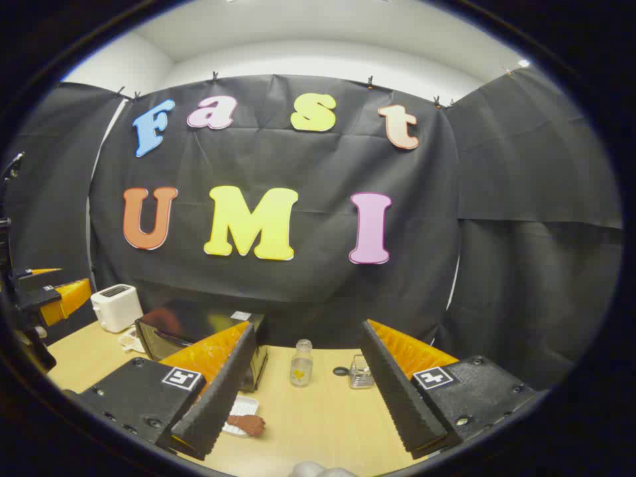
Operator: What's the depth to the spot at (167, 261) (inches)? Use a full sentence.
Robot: The depth of the spot at (167, 261) is 26.0 inches.
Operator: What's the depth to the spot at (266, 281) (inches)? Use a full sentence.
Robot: The depth of the spot at (266, 281) is 29.9 inches.
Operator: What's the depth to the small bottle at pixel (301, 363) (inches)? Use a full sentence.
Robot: The depth of the small bottle at pixel (301, 363) is 17.8 inches.
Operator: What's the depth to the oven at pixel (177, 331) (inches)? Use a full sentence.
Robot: The depth of the oven at pixel (177, 331) is 15.2 inches.
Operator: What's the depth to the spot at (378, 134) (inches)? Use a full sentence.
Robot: The depth of the spot at (378, 134) is 31.4 inches.
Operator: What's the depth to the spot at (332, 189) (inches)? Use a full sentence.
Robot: The depth of the spot at (332, 189) is 30.7 inches.
